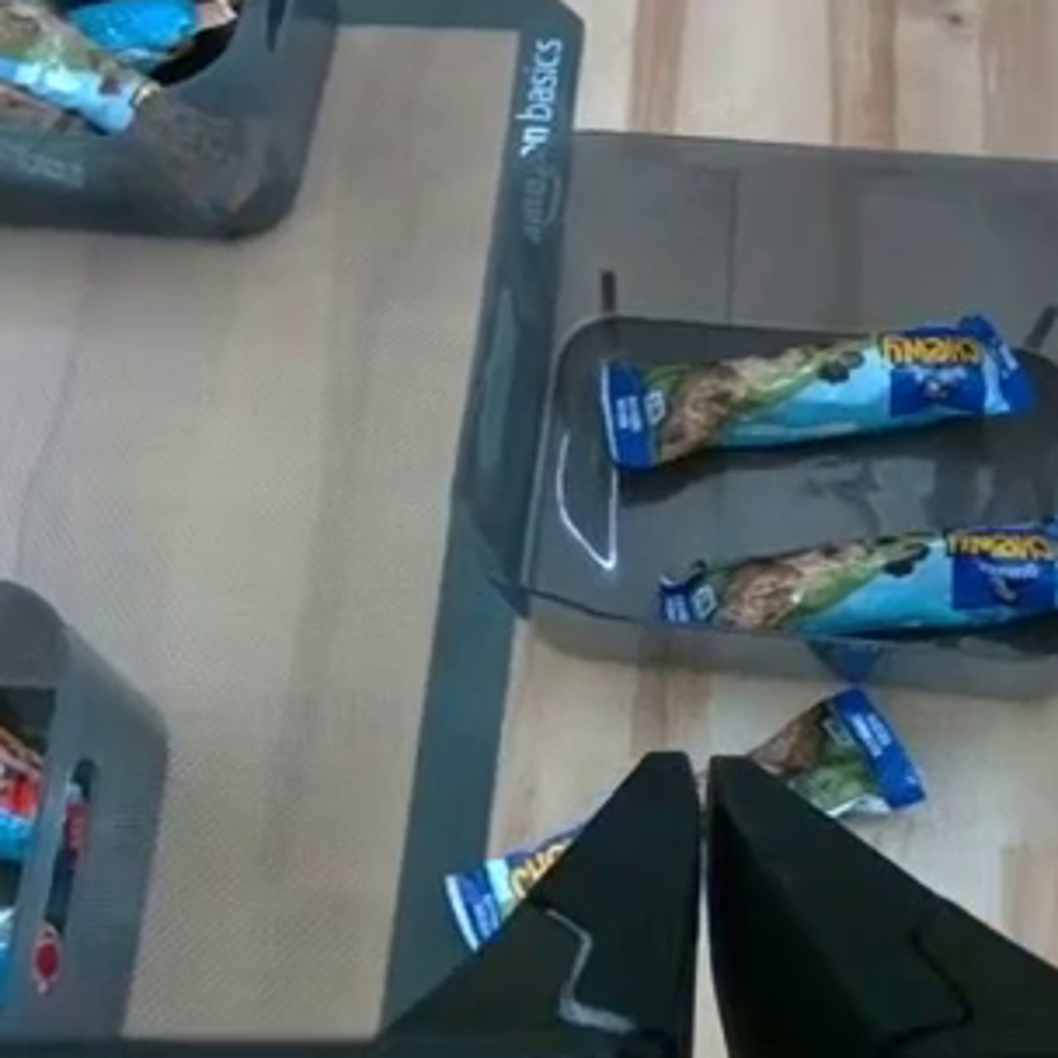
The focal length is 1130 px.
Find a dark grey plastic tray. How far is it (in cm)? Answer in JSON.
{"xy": [743, 245], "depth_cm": 37.2}
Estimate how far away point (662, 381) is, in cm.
35.9
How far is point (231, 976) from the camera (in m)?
0.326
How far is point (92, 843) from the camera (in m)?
0.295
